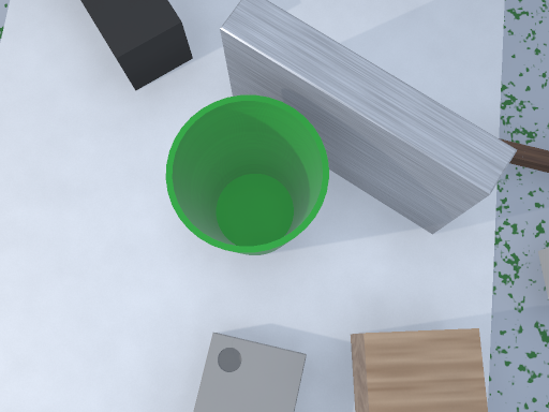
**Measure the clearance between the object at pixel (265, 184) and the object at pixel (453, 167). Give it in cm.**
1 cm

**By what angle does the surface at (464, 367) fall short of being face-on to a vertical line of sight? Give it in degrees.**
0°

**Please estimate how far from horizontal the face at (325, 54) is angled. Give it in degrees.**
0°

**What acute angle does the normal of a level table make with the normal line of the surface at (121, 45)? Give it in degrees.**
0°

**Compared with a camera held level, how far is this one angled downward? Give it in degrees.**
78°

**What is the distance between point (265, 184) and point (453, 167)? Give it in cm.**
13 cm

